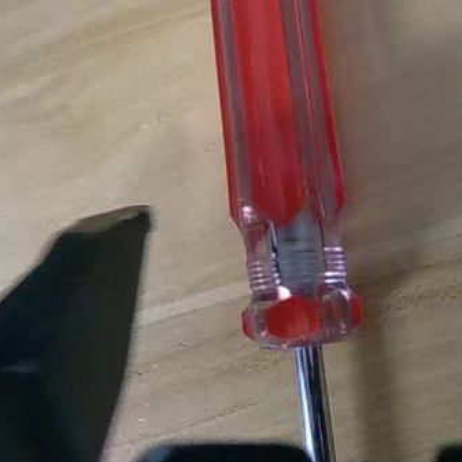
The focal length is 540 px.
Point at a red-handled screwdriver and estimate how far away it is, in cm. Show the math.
Pixel: (274, 122)
Opposite edges: (230, 216), (343, 201)
Size in the image = sqrt((343 - 230)^2 + (216 - 201)^2) = 114 px
Real size: about 2.3 cm
Distance = focal length * real size / size in the image = 540 * 2.3 / 114 = 10.9 cm
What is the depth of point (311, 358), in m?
0.105
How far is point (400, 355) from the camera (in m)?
0.115
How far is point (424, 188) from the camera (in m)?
0.121
